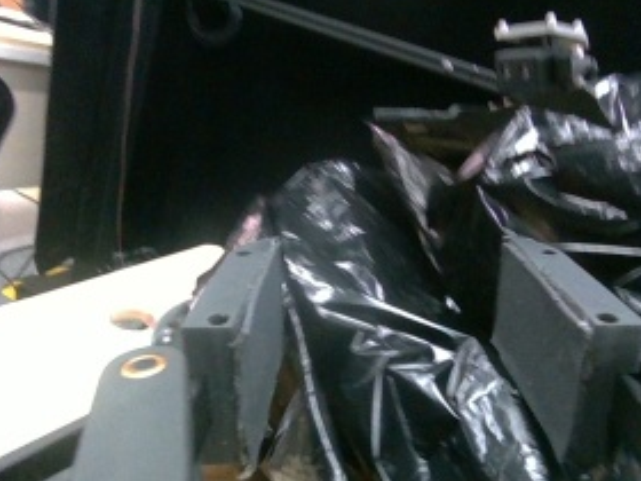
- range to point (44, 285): 158 centimetres
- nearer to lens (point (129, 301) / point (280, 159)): point (129, 301)
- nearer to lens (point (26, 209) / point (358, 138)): point (358, 138)
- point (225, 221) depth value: 157 centimetres
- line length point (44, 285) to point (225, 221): 60 centimetres
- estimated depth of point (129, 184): 161 centimetres
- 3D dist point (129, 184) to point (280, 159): 52 centimetres
